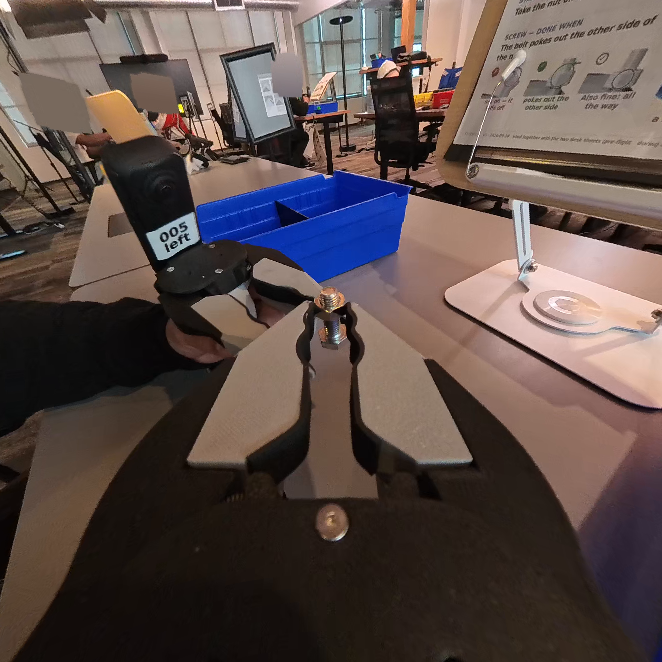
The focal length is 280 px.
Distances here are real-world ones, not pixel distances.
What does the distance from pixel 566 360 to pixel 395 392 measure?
0.277 m

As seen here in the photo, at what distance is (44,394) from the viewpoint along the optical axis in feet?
0.925

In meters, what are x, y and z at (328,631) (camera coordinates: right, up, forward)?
(0.000, -0.042, 0.038)

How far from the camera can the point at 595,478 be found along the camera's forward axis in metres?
0.192

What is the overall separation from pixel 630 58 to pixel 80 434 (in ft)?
1.734

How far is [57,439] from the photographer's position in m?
0.264

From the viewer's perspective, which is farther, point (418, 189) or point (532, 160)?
point (418, 189)

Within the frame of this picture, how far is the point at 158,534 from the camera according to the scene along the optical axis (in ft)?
0.167

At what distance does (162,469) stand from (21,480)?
554 mm

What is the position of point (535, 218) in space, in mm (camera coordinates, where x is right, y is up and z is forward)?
(1684, 926, 2286)

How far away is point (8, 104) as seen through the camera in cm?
448.2

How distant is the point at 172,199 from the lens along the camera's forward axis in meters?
0.196

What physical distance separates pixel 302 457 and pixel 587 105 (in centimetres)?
30.9

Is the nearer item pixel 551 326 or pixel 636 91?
pixel 636 91

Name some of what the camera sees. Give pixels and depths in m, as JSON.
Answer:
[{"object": "bolt", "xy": [331, 328], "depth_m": 0.155}, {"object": "nut", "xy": [329, 300], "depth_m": 0.142}, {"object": "blue divided bin", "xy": [322, 247], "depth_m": 0.389}, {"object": "white stand", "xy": [559, 322], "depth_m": 0.300}]

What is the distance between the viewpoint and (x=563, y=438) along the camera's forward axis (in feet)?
0.704

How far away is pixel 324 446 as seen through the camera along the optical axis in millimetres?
231

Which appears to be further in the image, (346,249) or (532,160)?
(346,249)
